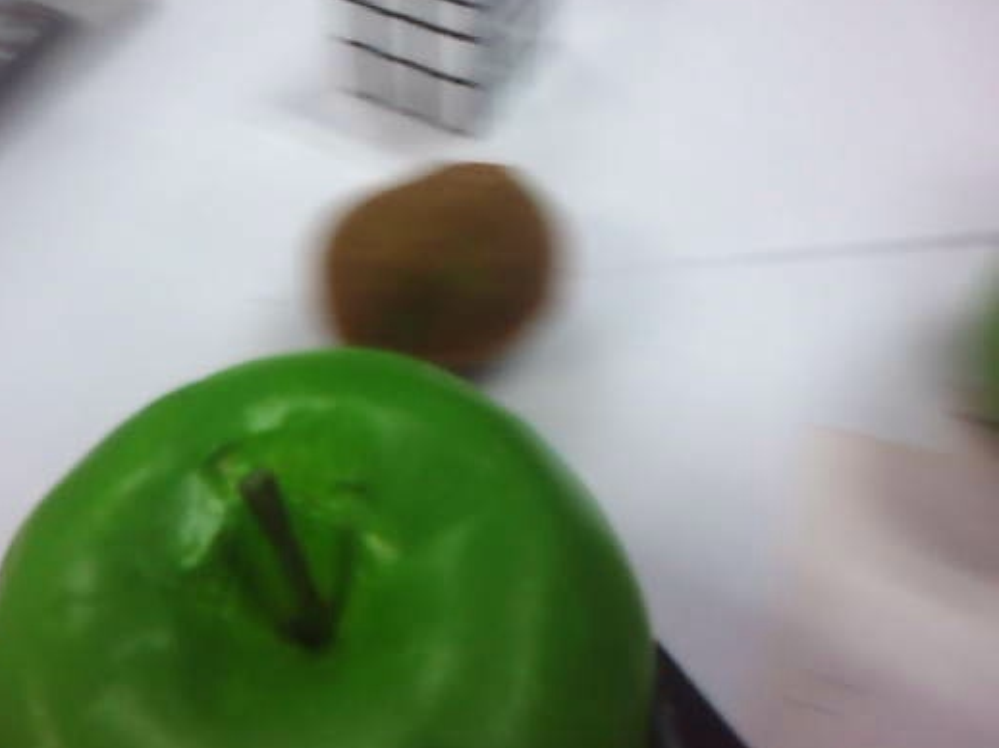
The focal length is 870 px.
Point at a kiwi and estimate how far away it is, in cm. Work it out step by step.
Position in the image: (440, 261)
Edge pixels: (326, 266), (550, 266)
Span in pixels = 550 - 326 = 224 px
Actual span ≈ 6.0 cm
Depth = focal length · actual span / span in pixels = 870 · 6.0 / 224 = 23.3 cm
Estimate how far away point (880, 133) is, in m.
0.293
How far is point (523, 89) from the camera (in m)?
0.322
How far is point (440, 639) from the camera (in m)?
0.080
